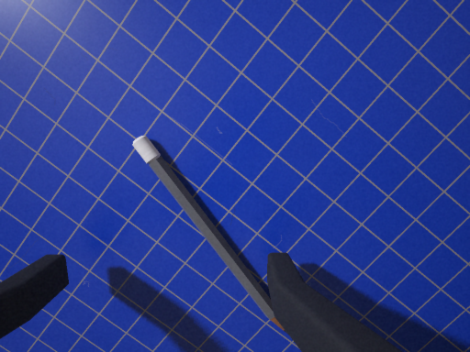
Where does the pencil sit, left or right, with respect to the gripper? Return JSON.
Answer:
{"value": "right"}
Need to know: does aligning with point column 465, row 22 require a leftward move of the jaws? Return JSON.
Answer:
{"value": false}
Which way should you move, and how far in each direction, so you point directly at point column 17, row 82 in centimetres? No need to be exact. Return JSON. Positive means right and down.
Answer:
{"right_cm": -6, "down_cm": -8}
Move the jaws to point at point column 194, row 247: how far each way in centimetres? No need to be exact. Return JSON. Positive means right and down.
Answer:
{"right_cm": 1, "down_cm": 0}
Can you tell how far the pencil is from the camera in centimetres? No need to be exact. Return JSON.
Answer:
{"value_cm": 12}
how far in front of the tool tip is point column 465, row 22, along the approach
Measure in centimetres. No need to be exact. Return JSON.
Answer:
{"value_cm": 1}
